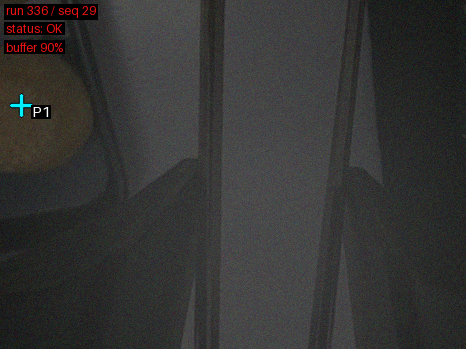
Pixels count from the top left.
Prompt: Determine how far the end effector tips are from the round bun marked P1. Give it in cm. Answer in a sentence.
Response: The gap between the jaw tips and the round bun marked P1 is about 15.5 cm.

